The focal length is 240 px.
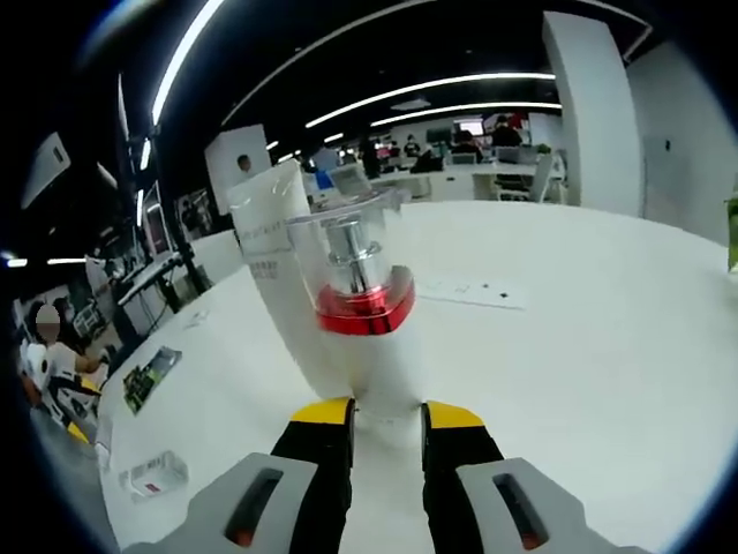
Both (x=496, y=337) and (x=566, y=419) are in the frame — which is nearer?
(x=566, y=419)

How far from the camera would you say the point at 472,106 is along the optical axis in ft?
11.382

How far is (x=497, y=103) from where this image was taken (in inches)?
127.56

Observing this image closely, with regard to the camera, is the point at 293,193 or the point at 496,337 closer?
the point at 293,193

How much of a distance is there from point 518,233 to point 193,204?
5.678 metres

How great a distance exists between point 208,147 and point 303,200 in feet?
18.031

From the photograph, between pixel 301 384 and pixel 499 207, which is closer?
pixel 301 384

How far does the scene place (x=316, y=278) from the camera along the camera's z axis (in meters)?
0.091

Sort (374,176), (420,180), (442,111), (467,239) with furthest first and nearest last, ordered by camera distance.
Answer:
1. (442,111)
2. (374,176)
3. (420,180)
4. (467,239)

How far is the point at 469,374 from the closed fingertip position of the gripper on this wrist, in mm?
99

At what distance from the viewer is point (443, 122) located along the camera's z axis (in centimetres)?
385.0

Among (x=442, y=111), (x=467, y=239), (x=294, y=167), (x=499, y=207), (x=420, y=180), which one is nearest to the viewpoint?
(x=294, y=167)

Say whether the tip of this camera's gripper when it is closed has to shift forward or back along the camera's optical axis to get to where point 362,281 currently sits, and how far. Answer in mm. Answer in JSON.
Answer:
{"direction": "back", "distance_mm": 43}

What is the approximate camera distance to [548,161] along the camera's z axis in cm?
124.1

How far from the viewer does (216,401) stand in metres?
0.215

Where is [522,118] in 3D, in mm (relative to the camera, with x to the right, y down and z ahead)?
(2599, -3219, 3187)

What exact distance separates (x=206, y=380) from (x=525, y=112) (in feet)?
17.480

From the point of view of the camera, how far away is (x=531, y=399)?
0.158 meters

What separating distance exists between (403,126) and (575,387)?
17.196 ft

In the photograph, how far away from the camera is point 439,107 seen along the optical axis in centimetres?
370.5

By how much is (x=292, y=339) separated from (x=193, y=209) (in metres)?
5.642

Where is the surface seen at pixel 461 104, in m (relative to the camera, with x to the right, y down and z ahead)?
(1.482, -3.554, 3.519)

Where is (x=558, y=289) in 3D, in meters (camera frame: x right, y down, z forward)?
(0.235, -0.001, 0.269)

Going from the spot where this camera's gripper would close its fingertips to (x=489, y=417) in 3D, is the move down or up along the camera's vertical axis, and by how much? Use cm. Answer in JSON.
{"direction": "down", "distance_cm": 4.4}

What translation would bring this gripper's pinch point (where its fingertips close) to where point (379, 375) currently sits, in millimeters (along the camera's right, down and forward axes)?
(-13, -20, -31)

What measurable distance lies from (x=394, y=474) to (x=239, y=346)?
0.280 metres

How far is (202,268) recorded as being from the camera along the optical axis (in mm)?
1575
